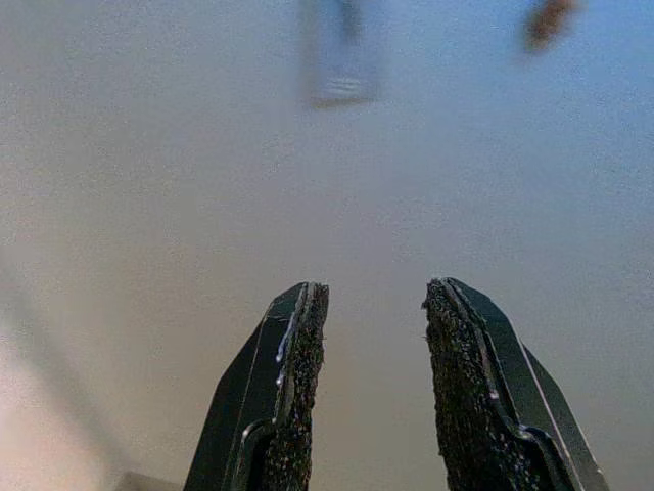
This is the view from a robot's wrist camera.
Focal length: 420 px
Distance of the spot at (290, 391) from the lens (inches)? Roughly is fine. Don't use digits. three inches
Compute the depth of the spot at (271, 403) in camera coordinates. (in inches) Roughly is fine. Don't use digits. three inches
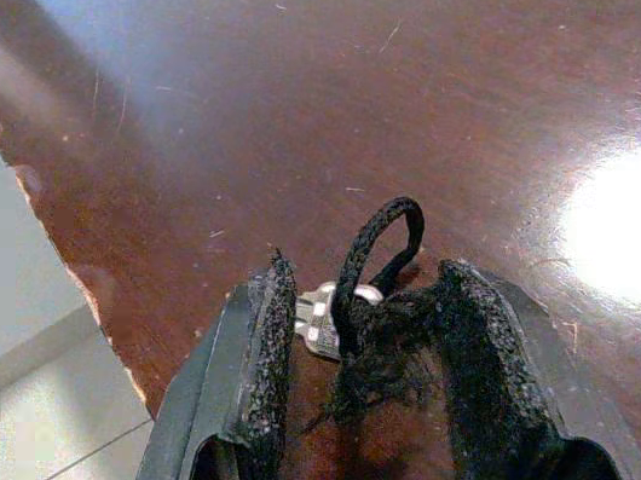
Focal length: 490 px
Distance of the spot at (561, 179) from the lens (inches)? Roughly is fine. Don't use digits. five inches
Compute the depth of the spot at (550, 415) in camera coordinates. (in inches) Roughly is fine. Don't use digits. three inches
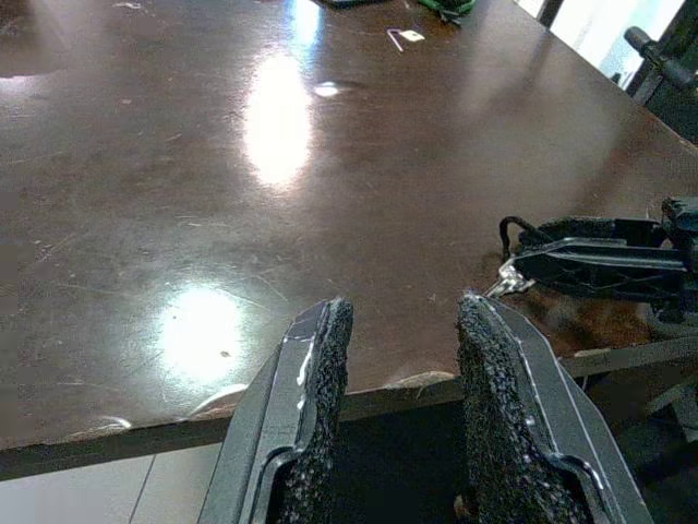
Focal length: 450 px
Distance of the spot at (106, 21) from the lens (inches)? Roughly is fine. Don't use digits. fourteen inches
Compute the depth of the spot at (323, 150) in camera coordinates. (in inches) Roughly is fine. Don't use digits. eleven inches
